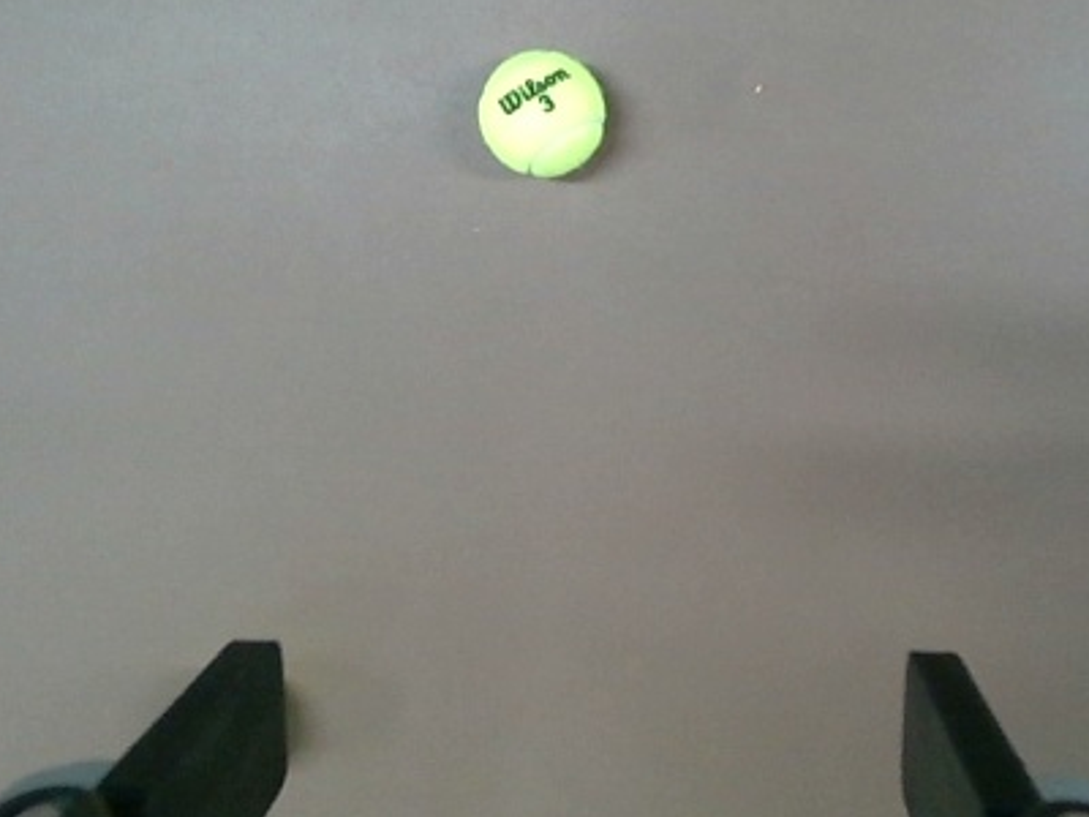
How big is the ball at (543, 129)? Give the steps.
True size ≈ 6.8 cm
Edge pixels: (543, 50), (543, 178)
Apparent size = 178 − 50 = 128 px
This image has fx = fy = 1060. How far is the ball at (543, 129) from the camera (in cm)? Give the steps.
Depth = focal length × true size / apparent size = 1060 × 6.8 / 128 = 56.3 cm
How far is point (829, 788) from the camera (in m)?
0.667
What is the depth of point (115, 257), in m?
0.631
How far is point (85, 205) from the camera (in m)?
0.628
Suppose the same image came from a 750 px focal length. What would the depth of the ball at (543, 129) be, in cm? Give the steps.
Depth = focal length × true size / apparent size = 750 × 6.8 / 128 = 39.8 cm
